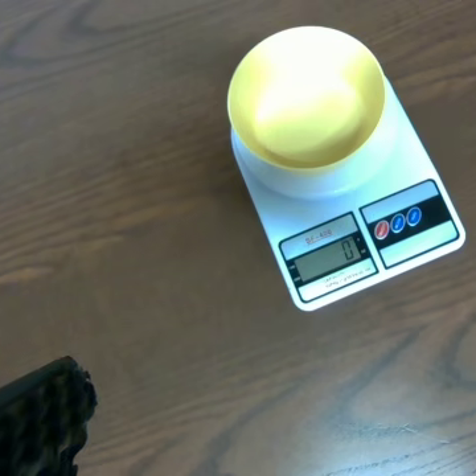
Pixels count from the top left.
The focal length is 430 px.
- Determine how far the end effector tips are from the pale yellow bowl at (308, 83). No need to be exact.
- 0.32 m
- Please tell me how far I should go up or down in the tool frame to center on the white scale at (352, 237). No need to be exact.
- down: 0.08 m
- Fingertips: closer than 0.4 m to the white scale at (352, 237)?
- yes
